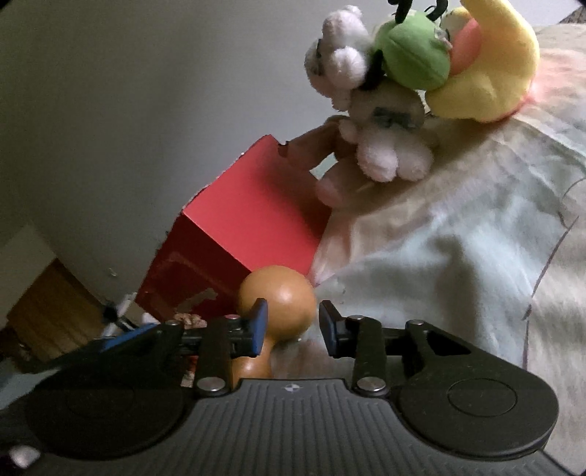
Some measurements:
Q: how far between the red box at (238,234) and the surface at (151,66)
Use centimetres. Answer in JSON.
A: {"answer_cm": 86.2}
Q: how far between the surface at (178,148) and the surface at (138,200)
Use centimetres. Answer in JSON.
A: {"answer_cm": 39.6}
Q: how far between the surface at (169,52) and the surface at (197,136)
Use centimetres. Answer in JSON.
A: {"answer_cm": 31.6}
